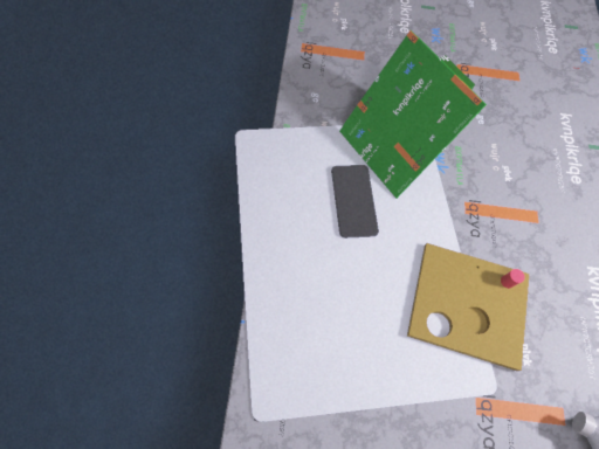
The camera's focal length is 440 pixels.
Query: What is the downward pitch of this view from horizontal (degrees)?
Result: 65
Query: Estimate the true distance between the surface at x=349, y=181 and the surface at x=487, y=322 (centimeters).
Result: 32.5
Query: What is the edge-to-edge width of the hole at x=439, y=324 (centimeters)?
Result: 4.0
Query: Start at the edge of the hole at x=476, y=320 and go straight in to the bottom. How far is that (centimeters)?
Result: 1.1
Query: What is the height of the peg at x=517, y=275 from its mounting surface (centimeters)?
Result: 3.3
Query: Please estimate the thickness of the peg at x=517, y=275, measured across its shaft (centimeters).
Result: 2.3
